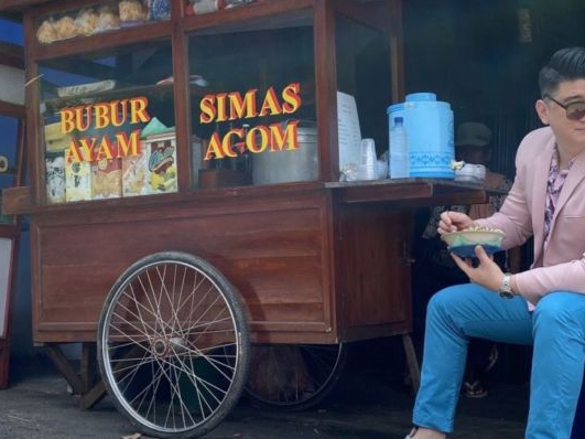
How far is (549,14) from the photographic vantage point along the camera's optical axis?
20.3ft

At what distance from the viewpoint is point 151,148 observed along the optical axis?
15.1 ft

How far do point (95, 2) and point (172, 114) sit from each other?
2.28 feet

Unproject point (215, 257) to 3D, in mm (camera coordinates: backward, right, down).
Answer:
(-4313, -343, 168)

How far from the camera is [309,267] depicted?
4.03 m

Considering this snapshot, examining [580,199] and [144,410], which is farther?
[144,410]

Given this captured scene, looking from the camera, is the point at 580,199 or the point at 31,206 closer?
the point at 580,199

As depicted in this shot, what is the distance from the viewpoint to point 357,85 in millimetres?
5722

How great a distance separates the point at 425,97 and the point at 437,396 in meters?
1.25

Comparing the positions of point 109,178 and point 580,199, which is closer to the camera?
point 580,199

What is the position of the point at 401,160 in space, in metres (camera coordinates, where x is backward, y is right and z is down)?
(-3.98, 0.45, -0.25)

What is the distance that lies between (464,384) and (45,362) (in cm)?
301

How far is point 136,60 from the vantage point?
18.1 ft

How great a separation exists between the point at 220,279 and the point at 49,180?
1.39 metres

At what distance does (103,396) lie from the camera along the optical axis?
4.90m

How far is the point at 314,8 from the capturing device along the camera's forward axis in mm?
4016

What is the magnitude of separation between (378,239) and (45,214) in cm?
174

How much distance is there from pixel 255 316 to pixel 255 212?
448 mm

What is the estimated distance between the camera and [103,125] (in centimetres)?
480

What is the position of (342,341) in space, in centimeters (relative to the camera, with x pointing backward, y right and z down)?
(-402, 21, 50)

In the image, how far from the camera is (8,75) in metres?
5.80

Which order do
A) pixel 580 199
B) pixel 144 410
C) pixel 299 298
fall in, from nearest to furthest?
pixel 580 199
pixel 299 298
pixel 144 410

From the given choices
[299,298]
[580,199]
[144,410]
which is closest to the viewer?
[580,199]
